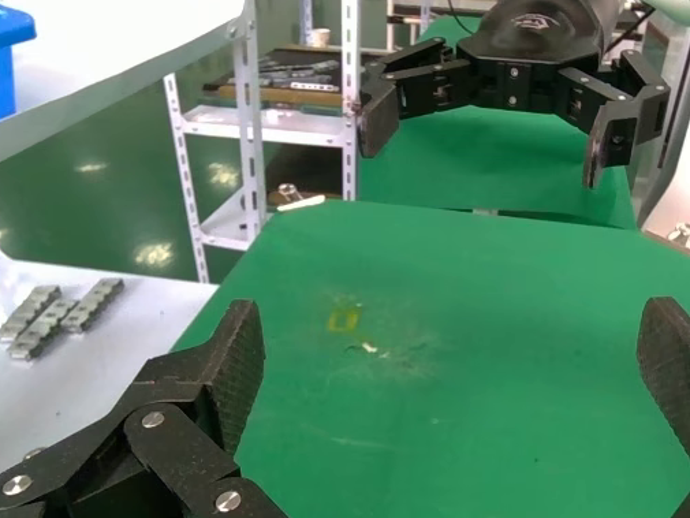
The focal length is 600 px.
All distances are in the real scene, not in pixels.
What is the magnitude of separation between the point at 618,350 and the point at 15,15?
548 mm

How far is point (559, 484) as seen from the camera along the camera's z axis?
17.15 inches

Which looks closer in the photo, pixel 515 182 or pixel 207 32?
pixel 207 32

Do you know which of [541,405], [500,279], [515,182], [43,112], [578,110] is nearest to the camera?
[578,110]

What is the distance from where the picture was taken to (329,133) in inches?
49.72

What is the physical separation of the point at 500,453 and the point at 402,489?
3.46 inches

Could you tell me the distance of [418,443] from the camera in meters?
0.47

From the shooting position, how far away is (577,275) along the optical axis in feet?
2.20

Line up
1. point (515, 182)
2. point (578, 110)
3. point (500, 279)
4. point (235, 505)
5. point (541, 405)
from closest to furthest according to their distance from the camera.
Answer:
point (235, 505)
point (578, 110)
point (541, 405)
point (500, 279)
point (515, 182)

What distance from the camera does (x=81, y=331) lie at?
2.344 ft

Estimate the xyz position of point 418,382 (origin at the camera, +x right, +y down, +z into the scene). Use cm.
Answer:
(6.8, 11.1, 53.1)

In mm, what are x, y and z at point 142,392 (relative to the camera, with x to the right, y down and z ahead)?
(-39, 26, 119)

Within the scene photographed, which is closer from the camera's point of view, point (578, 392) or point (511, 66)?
point (511, 66)

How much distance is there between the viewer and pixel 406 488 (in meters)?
0.44

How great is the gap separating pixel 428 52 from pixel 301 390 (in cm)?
31.9

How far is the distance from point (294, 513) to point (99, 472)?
351mm

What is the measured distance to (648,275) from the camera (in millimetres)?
672

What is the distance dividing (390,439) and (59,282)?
52.1 centimetres

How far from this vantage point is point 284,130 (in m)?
1.27

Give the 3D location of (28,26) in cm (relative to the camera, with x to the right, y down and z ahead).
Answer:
(-17.2, -12.7, 34.8)

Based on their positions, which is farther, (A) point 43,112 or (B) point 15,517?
(A) point 43,112

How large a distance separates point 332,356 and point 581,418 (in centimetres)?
23.0

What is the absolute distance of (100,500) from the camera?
0.10 m
